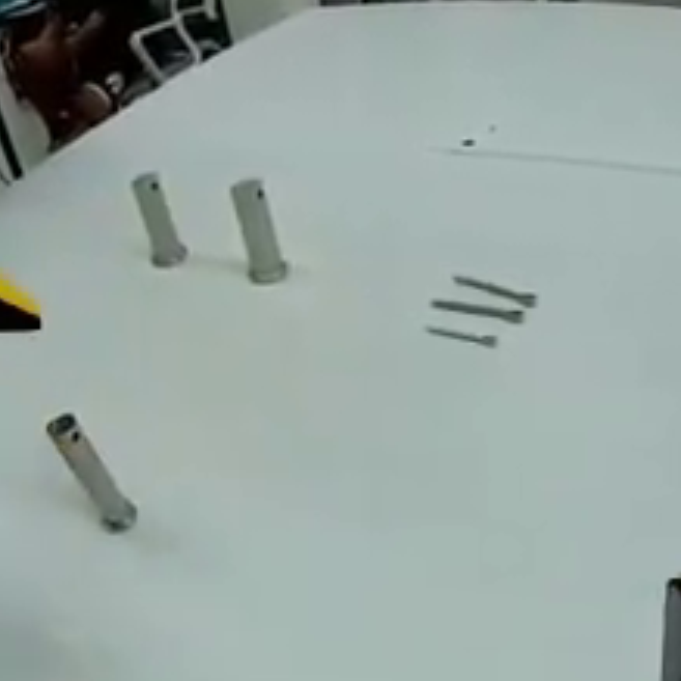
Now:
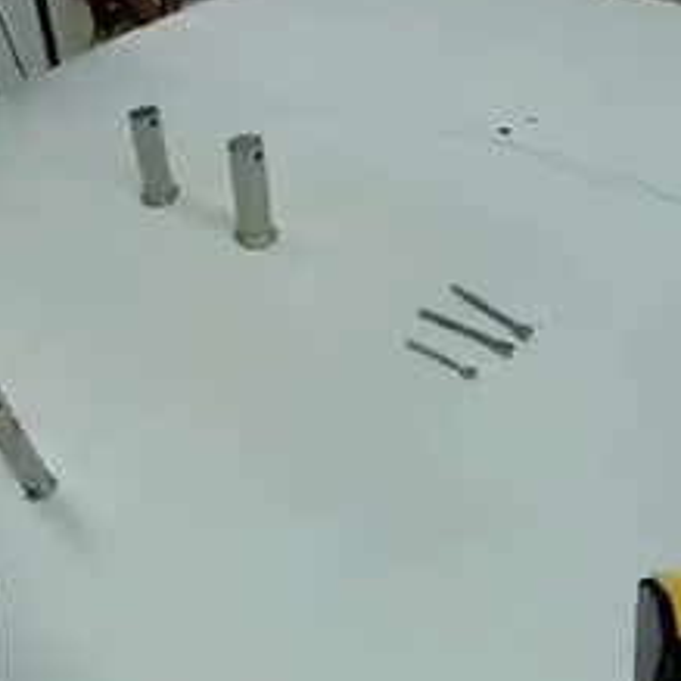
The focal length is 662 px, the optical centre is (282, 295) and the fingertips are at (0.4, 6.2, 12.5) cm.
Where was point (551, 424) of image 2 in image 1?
[568, 369]
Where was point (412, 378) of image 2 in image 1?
[433, 360]
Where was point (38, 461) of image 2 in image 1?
[117, 492]
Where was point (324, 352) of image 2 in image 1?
[354, 353]
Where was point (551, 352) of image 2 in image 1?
[554, 314]
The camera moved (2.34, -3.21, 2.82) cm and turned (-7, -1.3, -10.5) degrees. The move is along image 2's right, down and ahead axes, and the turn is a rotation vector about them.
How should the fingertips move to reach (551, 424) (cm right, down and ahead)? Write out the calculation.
Match in image 1: (568, 369)
Lens distortion: large, but it has little effect on this depth
Without the rotation = (568, 369) rotated by (7, 1.3, 10.5) degrees = (572, 341)
Parallax in y = 341 - 424 = -83 px
Pixels from centre = 341 - 295 = 46 px
Depth = (focal length · move down - pixels from centre · move ahead) / parallax = (662 · (-3.21) - 46 · 2.82) / (-83) = (-2125.02 - 129.72) / (-83) = -2254.74 / (-83) = 27.2 cm
Right of the camera ≈ 11.9 cm
Down from the camera ≈ 5.7 cm
Offset = (right, down, depth) - fingertips = (11.9, 5.7, 27.2) - (0.4, 6.2, 12.5) = (11.5, -0.5, 14.7) cm
Between the fingers? no
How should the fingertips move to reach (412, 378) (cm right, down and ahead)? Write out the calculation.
Match in image 1: (433, 360)
Lens distortion: small
Without the rotation = (433, 360) rotated by (7, 1.3, 10.5) degrees = (441, 307)
Parallax in y = 307 - 378 = -71 px
Pixels from centre = 307 - 295 = 12 px
Depth = (focal length · move down - pixels from centre · move ahead) / parallax = (662 · (-3.21) - 12 · 2.82) / (-71) = (-2125.02 - 33.84) / (-71) = -2158.86 / (-71) = 30.4 cm
Right of the camera ≈ 6.1 cm
Down from the camera ≈ 3.9 cm
Offset = (right, down, depth) - fingertips = (6.1, 3.9, 30.4) - (0.4, 6.2, 12.5) = (5.7, -2.3, 17.9) cm
Between the fingers? no
